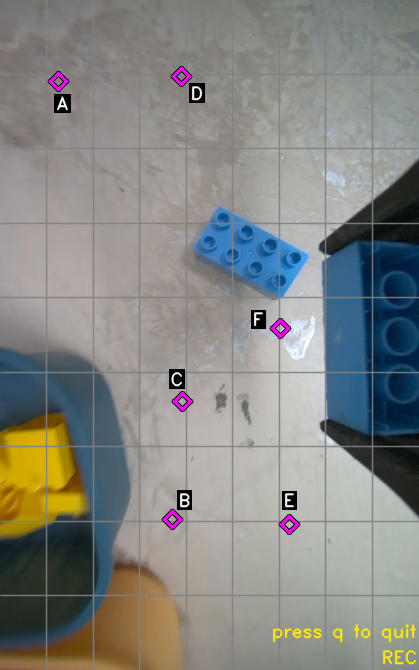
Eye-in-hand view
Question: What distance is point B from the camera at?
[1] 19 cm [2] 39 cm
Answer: 1

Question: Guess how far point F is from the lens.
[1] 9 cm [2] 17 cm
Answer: 2

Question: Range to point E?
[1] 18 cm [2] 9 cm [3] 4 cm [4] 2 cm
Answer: 1

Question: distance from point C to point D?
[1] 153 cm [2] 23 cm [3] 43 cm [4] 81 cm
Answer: 2

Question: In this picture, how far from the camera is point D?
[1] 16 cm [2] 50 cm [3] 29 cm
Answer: 1

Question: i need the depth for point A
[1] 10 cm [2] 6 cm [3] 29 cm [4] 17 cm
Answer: 4

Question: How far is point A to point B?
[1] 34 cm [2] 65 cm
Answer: 1

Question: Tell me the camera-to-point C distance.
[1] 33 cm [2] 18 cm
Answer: 2

